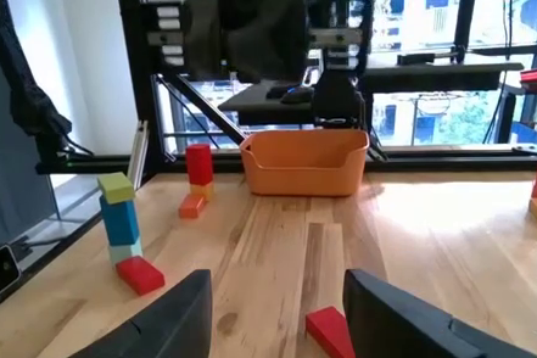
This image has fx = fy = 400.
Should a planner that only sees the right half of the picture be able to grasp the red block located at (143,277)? no
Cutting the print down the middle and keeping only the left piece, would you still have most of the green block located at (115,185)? yes
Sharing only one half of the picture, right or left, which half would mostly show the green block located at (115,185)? left
